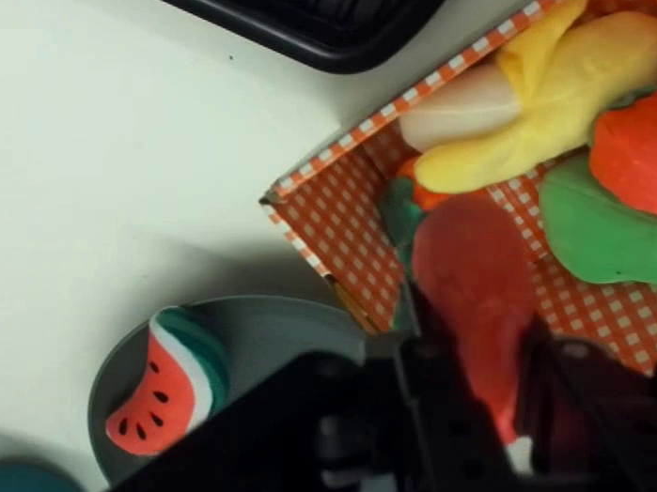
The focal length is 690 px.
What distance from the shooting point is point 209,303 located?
1.389ft

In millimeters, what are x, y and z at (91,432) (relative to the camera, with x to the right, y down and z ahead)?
(-161, 126, 470)

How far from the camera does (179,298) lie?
455 millimetres

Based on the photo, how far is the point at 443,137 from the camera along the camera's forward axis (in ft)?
1.04

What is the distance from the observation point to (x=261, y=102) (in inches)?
14.98

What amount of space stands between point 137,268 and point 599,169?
0.28 meters

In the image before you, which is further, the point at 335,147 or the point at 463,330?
the point at 335,147

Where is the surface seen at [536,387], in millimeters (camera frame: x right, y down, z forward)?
(38, 26, 127)

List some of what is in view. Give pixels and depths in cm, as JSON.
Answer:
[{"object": "toy", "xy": [473, 255], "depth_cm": 14.6}]

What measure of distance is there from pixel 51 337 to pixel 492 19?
357mm

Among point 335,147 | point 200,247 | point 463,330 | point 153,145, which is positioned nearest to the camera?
point 463,330

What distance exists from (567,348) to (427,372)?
0.03 metres

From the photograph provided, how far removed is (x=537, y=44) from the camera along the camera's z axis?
294mm

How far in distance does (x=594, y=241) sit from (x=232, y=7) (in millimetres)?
207

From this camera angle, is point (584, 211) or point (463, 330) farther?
point (584, 211)

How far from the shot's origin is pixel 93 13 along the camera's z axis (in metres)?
0.36

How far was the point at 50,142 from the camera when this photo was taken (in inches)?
15.95

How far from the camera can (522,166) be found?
31.7 centimetres
